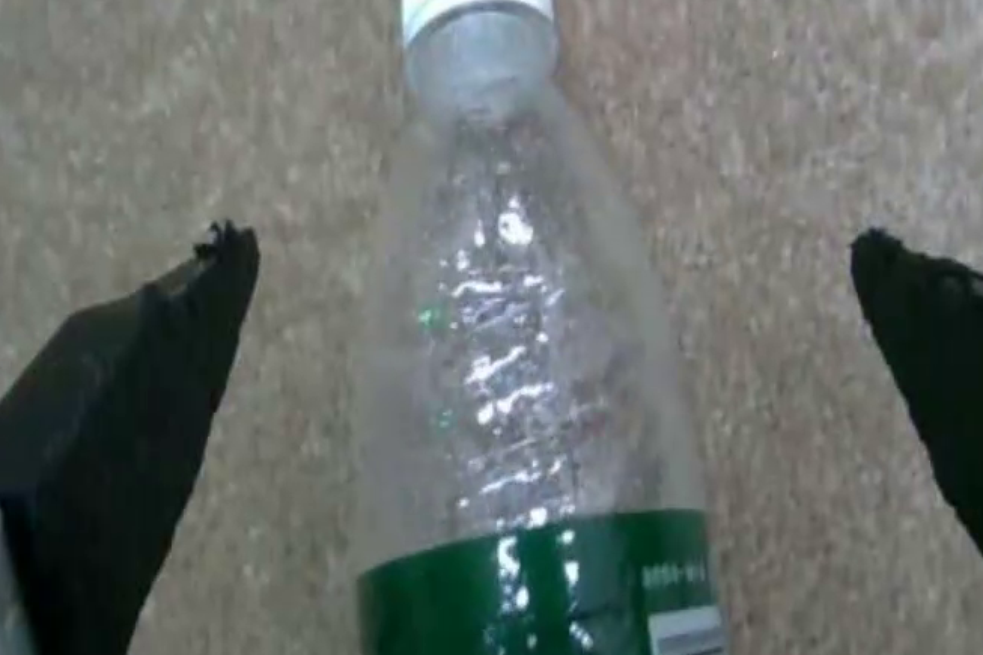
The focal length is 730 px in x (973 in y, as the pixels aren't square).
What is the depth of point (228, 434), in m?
0.148
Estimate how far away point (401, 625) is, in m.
0.103
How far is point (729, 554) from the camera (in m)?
0.146
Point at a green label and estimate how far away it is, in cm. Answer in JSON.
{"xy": [580, 627], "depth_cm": 9.6}
